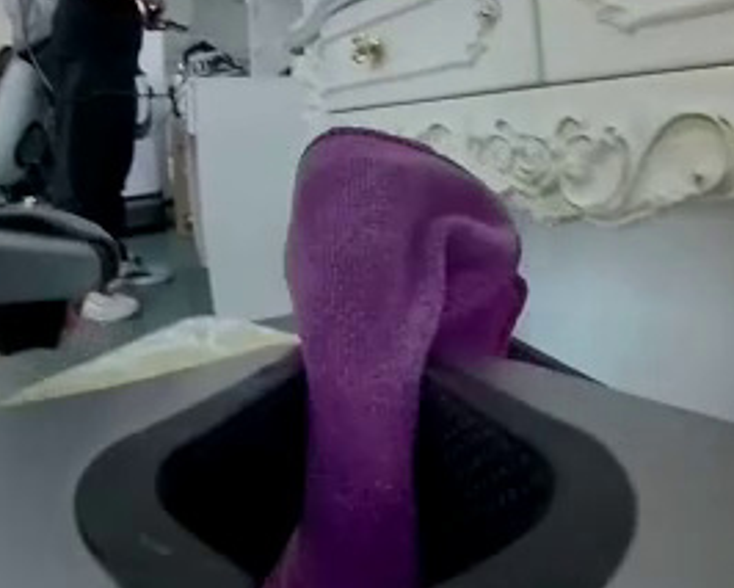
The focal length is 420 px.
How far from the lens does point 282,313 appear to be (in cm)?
136.2

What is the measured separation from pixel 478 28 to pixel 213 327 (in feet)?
1.065

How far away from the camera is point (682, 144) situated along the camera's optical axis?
15.5cm

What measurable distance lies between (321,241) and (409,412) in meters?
0.045

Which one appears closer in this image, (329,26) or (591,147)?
(591,147)

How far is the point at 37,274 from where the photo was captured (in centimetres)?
17.1

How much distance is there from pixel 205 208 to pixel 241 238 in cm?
14.1

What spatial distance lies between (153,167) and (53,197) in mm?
1466

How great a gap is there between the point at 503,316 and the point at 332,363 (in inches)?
2.00

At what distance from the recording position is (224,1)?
335.3cm

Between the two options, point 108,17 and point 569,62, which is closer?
point 569,62

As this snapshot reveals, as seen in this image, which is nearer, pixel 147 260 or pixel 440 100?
pixel 440 100

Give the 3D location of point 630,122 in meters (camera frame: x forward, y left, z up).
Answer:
(0.177, -0.135, 0.076)

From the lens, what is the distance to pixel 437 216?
11.1cm

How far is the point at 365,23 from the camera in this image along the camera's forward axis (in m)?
0.360

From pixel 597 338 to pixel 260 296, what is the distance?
94.0 centimetres

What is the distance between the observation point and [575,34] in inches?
7.51

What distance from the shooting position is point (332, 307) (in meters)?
0.101

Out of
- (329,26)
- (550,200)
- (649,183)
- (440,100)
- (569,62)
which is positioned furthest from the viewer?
(329,26)

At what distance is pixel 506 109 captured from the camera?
25.5cm

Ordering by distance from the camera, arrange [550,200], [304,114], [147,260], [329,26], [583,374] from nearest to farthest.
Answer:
[550,200], [329,26], [304,114], [583,374], [147,260]

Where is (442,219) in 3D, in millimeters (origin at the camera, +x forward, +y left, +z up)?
(111, -21, 19)

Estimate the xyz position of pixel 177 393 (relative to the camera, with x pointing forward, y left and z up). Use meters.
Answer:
(0.084, 0.037, -0.022)
